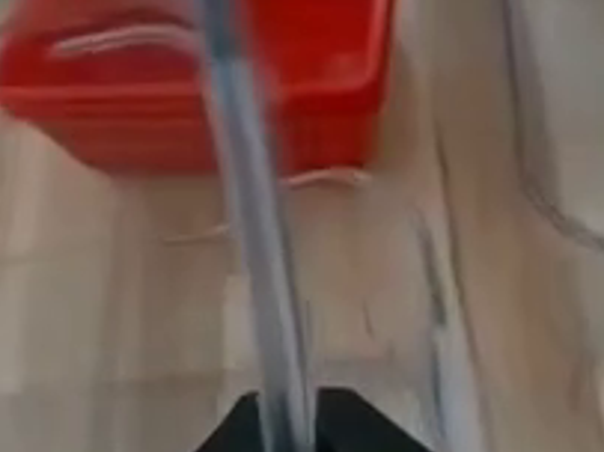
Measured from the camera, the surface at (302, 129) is 371 mm away.
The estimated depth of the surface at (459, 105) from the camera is 412 mm.
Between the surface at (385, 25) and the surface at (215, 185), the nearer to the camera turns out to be the surface at (385, 25).
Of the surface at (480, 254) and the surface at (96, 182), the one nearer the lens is the surface at (480, 254).
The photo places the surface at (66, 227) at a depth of 425 mm.
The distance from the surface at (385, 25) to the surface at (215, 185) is 105 mm.
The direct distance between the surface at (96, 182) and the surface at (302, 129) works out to 113 mm.
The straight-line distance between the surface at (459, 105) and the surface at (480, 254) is 72 mm.
